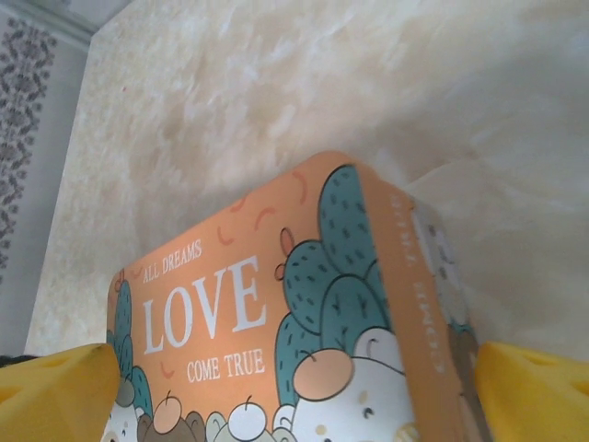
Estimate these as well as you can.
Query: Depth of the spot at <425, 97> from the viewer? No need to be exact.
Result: Around 176 millimetres
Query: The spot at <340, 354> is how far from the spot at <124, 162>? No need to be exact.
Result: Around 393 millimetres
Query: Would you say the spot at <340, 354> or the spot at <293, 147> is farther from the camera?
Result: The spot at <293, 147>
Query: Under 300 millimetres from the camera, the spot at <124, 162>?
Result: Nope
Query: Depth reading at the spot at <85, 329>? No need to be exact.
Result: Around 413 millimetres
